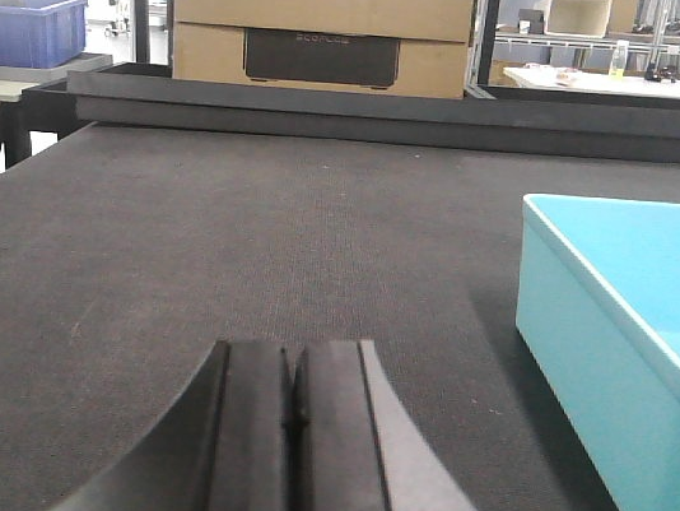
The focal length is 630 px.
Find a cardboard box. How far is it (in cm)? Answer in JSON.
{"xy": [321, 14], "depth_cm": 96.7}
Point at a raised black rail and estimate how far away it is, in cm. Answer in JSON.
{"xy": [372, 116], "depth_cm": 99.0}
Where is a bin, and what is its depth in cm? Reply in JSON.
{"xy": [627, 347], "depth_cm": 29.5}
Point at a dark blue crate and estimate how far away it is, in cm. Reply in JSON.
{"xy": [4, 29], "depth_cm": 152.3}
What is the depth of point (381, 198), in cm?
74.8
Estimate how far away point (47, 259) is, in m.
0.541
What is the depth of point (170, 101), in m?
0.991
